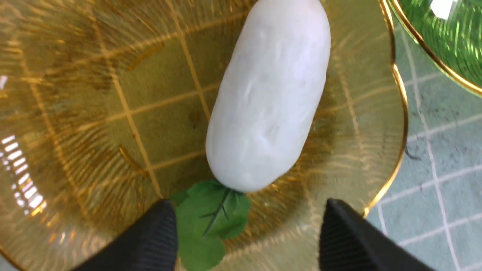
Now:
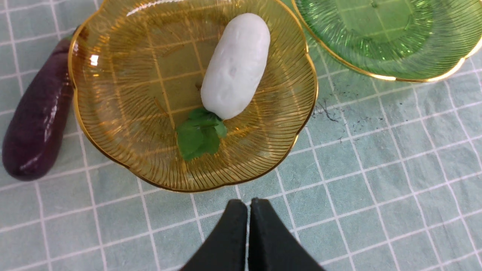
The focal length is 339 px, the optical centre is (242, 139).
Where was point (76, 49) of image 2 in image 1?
out of view
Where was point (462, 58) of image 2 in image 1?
out of view
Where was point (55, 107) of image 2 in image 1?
out of view
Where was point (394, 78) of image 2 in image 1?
out of view
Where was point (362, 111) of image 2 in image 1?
[461, 139]
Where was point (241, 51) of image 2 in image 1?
[276, 88]
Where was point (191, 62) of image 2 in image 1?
[181, 77]
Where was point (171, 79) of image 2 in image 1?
[146, 110]
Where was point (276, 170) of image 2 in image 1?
hidden
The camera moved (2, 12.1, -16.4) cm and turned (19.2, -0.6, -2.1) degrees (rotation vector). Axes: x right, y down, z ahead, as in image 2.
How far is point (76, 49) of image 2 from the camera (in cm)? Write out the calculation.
Same point in image 1: out of view, so can't triangulate
Depth ≈ 33.6 cm
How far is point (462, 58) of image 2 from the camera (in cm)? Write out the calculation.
Same point in image 1: out of view, so can't triangulate
Depth ≈ 39.5 cm
